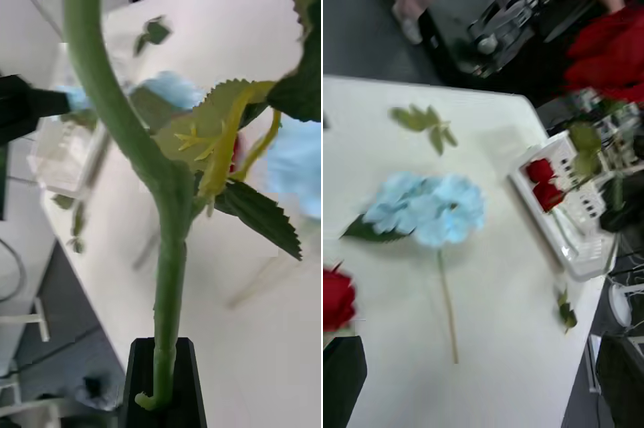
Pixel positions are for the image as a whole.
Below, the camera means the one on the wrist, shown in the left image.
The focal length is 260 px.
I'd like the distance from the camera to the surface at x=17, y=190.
About 2.34m.
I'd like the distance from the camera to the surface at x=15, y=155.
About 2.12m.
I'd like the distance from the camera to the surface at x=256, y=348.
About 0.31m.
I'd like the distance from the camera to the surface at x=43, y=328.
About 2.78m.
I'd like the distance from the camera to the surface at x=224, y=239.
About 0.37m.
